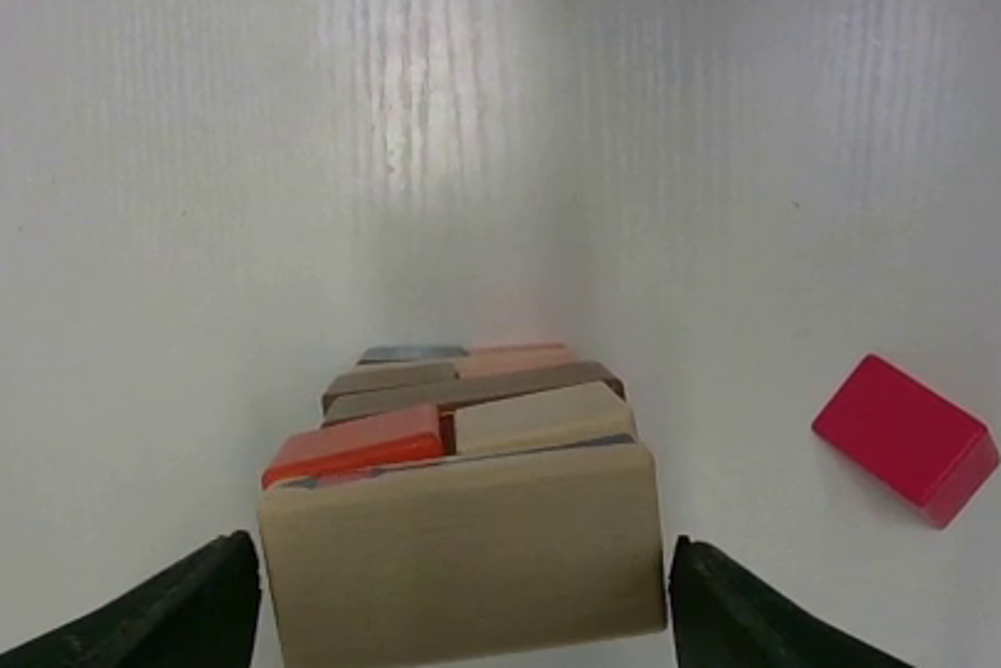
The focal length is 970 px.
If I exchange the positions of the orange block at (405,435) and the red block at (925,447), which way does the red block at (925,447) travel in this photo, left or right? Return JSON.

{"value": "left"}

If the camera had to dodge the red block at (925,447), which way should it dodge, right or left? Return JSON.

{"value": "left"}

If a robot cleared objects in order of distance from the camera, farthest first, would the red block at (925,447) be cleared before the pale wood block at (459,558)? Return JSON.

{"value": "yes"}

